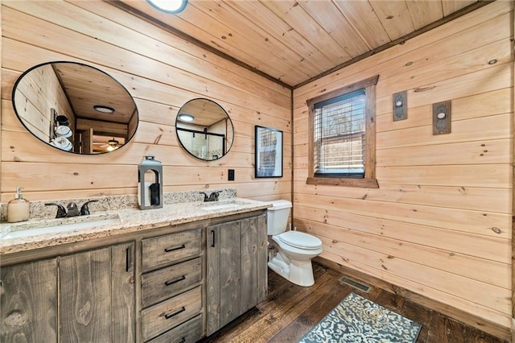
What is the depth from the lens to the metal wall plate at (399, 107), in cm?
187.4
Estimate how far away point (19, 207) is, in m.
1.105
